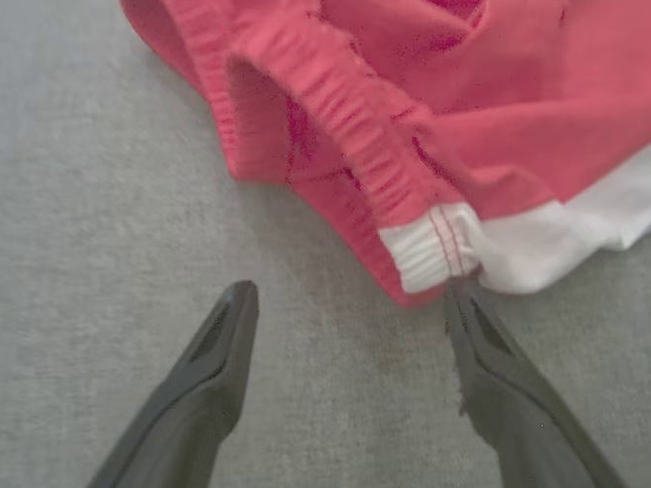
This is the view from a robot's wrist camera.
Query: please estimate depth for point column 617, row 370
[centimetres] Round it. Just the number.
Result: 15
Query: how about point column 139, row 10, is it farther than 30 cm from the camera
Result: no
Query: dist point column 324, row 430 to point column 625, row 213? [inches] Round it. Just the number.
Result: 5
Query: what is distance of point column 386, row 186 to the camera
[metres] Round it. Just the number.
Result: 0.12
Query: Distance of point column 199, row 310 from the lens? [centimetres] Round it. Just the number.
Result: 14
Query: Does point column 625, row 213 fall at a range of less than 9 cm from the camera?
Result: no
